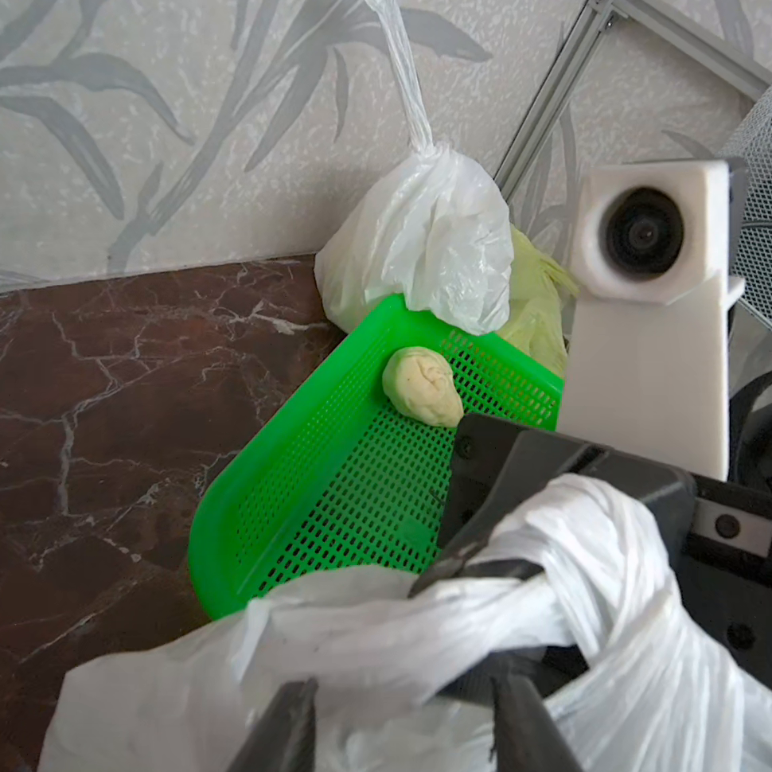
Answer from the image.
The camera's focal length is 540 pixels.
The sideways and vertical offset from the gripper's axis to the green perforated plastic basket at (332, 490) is 6.3 cm left and 18.4 cm down.
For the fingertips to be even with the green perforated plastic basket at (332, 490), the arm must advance 31.8 cm.
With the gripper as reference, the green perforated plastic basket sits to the left.
